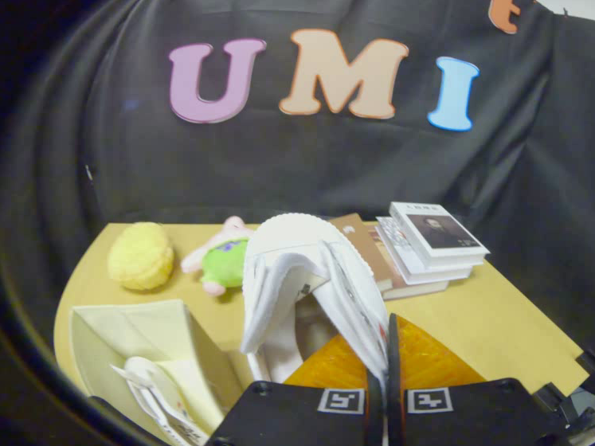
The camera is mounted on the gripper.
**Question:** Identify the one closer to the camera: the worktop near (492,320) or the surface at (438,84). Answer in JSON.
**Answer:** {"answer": "worktop near (492,320)"}

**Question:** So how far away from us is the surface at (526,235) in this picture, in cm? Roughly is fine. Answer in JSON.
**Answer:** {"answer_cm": 77}

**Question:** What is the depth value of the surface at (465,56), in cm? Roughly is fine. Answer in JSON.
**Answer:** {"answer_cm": 58}

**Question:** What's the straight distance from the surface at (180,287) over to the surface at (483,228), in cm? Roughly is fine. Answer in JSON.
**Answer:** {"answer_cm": 117}

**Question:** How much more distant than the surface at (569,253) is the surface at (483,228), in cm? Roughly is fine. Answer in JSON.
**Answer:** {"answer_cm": 40}

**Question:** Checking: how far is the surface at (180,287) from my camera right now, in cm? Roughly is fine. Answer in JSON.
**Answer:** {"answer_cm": 53}

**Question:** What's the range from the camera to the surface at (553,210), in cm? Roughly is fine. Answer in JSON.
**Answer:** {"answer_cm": 63}

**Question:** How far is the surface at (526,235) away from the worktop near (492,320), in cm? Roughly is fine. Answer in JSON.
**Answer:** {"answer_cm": 66}

